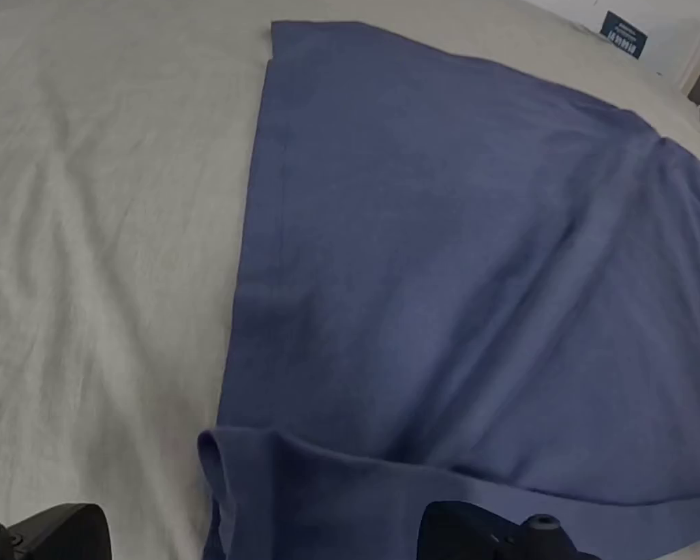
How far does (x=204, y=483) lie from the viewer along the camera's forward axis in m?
0.121

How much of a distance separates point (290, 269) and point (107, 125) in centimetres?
17.3

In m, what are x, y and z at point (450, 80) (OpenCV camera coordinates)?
(0.102, -0.187, 0.335)

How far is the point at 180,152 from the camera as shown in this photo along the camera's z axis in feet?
0.696

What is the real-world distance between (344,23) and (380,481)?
1.348ft

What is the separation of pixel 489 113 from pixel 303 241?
231 mm

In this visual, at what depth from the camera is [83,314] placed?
0.143 metres

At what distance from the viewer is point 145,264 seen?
16.5 cm

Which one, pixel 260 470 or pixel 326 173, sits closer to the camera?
pixel 260 470

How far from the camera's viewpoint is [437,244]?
0.210 m

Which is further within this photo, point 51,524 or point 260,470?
point 260,470

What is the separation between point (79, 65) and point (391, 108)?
27.6cm

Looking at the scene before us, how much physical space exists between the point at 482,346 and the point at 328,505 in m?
0.104

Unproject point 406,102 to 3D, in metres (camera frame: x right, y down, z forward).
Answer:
(0.049, -0.140, 0.290)

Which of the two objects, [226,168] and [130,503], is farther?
[226,168]

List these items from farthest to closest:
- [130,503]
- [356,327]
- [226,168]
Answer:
1. [226,168]
2. [356,327]
3. [130,503]

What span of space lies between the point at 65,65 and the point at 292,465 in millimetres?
382

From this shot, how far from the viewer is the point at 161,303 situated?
0.513ft

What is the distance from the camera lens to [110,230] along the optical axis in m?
0.171

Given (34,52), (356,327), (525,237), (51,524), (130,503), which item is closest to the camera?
(51,524)

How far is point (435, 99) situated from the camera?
0.997 feet

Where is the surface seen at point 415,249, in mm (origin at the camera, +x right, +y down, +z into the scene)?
(35, -16, 204)

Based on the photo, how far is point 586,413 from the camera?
17.2 centimetres
